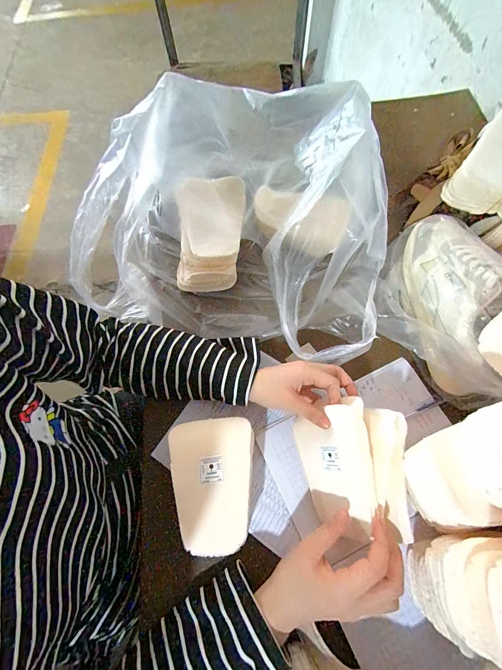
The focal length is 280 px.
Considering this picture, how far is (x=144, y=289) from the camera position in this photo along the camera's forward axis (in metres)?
0.47

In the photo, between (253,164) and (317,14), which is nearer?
(253,164)

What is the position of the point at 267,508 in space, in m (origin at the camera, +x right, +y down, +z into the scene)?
(0.021, 0.223, 0.365)

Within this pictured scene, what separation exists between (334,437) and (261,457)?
10.8 centimetres

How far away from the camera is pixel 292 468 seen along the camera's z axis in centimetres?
37.7

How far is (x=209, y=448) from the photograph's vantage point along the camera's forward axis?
0.34 m

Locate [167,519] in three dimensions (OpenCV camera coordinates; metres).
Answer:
(-0.116, 0.255, 0.391)

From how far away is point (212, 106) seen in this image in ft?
1.55

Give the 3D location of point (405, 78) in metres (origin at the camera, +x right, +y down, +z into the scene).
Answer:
(0.437, -0.727, 0.803)

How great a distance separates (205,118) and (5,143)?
5.578 ft

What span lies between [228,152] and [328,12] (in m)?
1.31

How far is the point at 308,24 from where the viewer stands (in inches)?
50.68

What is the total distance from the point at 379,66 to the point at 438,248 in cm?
94.3

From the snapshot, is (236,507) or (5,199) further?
(5,199)

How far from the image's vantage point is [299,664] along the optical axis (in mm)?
291

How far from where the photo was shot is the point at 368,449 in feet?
1.01

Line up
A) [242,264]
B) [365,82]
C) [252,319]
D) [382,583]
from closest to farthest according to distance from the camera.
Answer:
[382,583] < [252,319] < [242,264] < [365,82]

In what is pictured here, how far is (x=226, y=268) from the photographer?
17.48 inches

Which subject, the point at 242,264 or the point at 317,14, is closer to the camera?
the point at 242,264

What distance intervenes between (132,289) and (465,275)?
48.1 cm

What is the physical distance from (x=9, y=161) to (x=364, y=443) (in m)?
2.09

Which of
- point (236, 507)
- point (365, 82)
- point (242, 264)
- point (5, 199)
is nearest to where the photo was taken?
point (236, 507)

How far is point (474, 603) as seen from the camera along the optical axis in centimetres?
22.5
